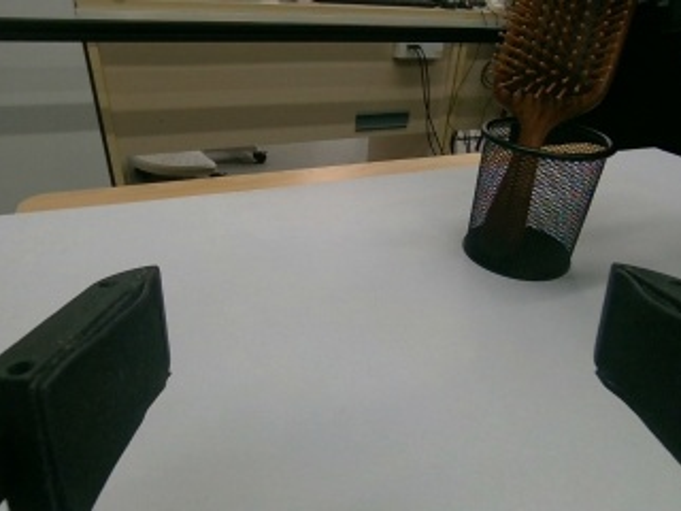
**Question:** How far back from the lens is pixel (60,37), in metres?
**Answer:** 0.894 metres

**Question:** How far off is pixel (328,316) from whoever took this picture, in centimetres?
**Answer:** 29.3 centimetres

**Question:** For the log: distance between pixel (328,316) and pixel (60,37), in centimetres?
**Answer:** 93.7 centimetres

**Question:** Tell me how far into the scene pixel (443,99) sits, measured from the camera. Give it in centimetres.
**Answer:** 168.7 centimetres

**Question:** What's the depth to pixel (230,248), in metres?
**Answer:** 0.359 metres

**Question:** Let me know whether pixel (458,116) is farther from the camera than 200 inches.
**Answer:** no

